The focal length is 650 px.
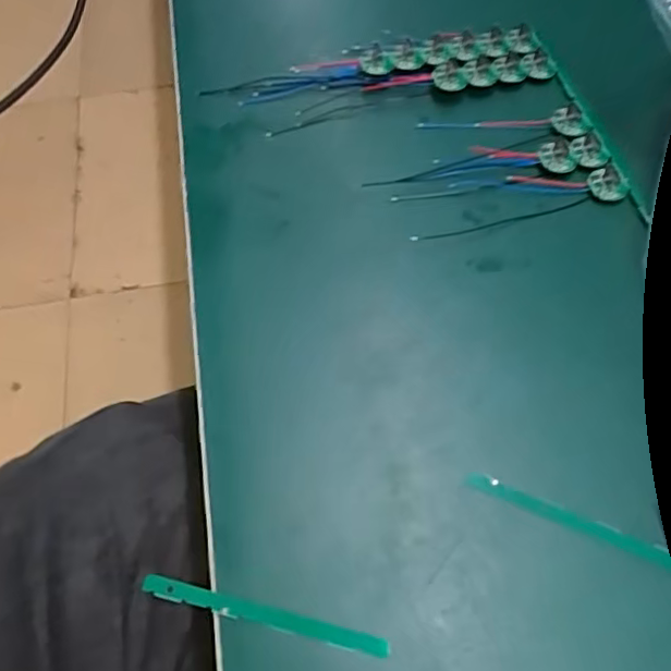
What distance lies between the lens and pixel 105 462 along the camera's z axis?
0.376 metres

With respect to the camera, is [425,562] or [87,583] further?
[87,583]

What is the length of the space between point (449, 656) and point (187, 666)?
24.6 cm

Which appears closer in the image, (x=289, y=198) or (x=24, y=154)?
(x=289, y=198)

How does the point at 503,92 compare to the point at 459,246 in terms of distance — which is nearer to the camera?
the point at 459,246

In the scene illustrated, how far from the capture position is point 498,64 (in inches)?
11.58

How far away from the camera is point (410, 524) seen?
0.669 ft

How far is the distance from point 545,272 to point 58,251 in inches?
51.76

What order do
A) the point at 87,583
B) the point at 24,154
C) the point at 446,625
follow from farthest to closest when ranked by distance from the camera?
the point at 24,154 > the point at 87,583 > the point at 446,625

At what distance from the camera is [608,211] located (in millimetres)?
259

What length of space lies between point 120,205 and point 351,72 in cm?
121.4

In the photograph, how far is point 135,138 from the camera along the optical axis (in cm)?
141.2

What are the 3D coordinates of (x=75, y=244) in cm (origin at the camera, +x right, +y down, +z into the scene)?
(-54.8, -19.2, 138.0)

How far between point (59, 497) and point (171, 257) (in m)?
1.142

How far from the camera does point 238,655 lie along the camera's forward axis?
18.6 centimetres

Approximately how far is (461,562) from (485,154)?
0.537 feet

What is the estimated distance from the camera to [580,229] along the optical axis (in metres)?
0.255

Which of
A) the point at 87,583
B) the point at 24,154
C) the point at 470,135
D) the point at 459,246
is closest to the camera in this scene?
the point at 459,246

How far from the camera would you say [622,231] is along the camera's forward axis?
0.836 ft

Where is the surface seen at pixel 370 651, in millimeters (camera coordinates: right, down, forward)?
(10, 90, 186)

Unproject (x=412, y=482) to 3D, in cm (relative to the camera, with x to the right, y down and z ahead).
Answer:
(2.5, 4.7, 21.0)

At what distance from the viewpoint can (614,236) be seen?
0.252 meters

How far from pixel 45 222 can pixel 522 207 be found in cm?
133.7
